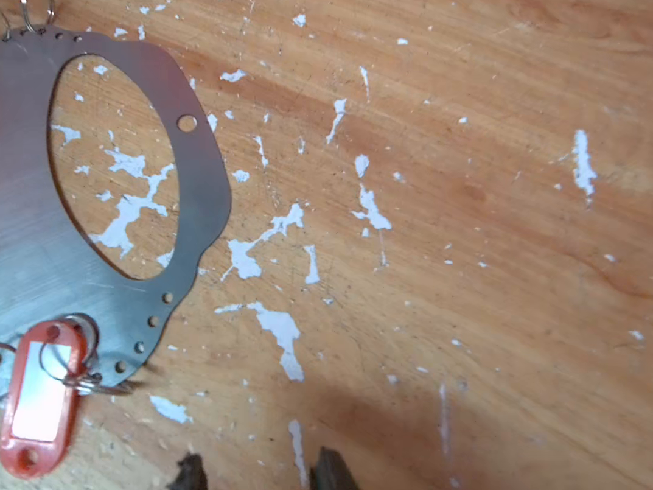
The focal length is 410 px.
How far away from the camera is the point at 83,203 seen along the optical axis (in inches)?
6.34

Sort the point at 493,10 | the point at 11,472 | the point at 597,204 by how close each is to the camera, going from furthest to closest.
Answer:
1. the point at 493,10
2. the point at 597,204
3. the point at 11,472

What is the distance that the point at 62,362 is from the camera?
0.444 ft

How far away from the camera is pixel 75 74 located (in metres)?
0.182

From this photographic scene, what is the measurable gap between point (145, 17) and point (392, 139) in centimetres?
13.7

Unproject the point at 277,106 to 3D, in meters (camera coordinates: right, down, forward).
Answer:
(-0.024, -0.059, 0.186)

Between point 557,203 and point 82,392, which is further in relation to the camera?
point 557,203

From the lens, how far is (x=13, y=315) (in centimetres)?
14.2

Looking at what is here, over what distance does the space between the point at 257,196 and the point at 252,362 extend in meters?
0.063

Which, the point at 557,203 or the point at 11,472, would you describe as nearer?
the point at 11,472

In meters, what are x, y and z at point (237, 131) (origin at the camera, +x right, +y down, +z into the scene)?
(-0.041, -0.048, 0.179)

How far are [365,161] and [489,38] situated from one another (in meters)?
0.088

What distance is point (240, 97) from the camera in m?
0.185

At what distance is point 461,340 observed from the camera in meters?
0.159

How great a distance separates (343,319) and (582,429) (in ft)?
0.280

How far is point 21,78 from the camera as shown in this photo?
0.178 metres

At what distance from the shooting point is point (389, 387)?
0.151 m

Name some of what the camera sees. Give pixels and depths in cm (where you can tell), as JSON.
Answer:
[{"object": "split ring", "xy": [96, 338]}, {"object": "orange-red tag", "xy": [40, 406], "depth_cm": 13.1}]
